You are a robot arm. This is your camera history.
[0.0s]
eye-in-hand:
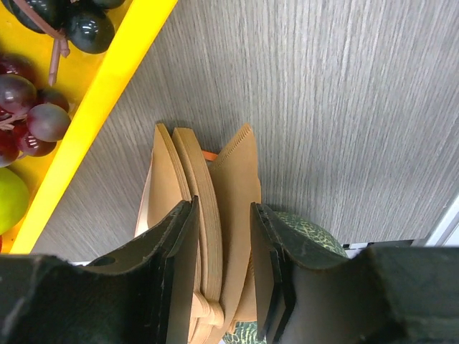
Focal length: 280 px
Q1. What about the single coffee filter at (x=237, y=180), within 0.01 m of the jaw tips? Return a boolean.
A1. false

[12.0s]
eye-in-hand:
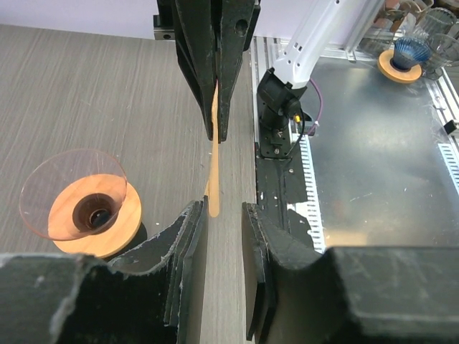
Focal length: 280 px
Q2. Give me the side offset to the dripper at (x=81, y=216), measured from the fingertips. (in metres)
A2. Maybe 0.198 m left.

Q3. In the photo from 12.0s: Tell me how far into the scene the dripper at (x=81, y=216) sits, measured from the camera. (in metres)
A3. Around 0.380 m.

